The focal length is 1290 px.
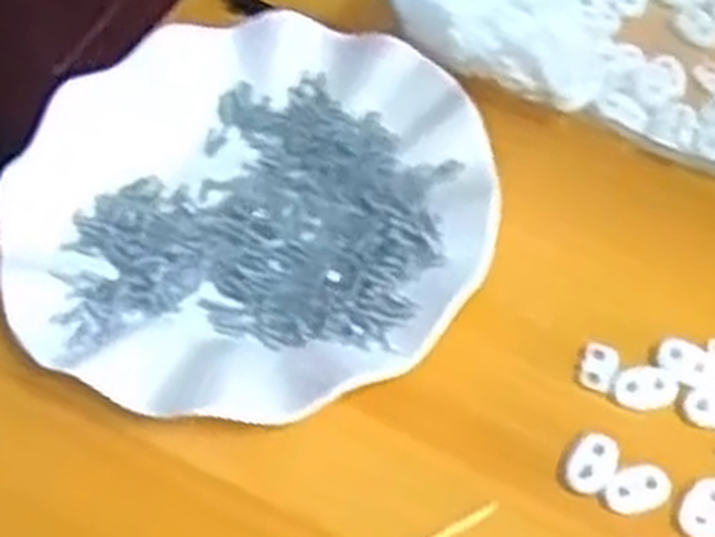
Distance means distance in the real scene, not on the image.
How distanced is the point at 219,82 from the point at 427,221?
0.376 feet

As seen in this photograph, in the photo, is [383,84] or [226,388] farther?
[383,84]

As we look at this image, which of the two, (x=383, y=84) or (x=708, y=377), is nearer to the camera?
(x=708, y=377)

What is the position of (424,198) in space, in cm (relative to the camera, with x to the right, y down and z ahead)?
(2.6, -2.7, 49.9)

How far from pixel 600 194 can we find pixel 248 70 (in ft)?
0.514

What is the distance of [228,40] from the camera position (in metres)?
0.548

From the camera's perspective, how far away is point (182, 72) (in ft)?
1.775

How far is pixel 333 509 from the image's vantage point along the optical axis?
17.41 inches

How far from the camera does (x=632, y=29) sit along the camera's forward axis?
55.5 cm

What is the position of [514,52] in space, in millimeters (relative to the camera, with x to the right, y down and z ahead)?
(64, -88, 516)

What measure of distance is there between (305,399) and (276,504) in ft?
0.121

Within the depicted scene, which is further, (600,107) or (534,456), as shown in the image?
(600,107)

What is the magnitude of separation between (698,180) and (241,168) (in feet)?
0.610

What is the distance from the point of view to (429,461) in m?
0.448

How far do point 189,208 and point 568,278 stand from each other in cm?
15.3

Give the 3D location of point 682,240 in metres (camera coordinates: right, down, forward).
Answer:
(0.128, -0.011, 0.498)

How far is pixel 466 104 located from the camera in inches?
20.09

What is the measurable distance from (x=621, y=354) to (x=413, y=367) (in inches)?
3.07

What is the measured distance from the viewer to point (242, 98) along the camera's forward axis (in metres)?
0.541

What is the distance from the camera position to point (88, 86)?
1.741ft

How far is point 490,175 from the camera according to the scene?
0.497 m
